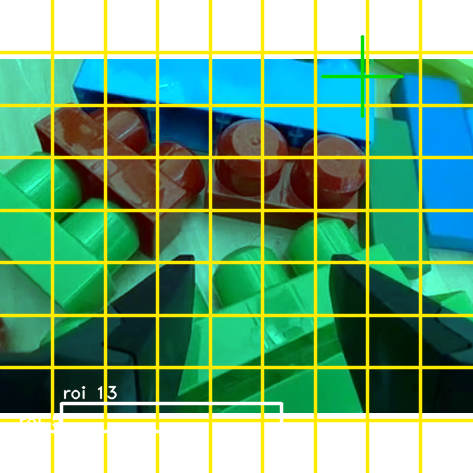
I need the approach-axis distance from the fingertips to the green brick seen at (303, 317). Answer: 1.6 cm
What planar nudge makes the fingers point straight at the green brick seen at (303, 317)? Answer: Right by 1.5 cm, down by 2.7 cm
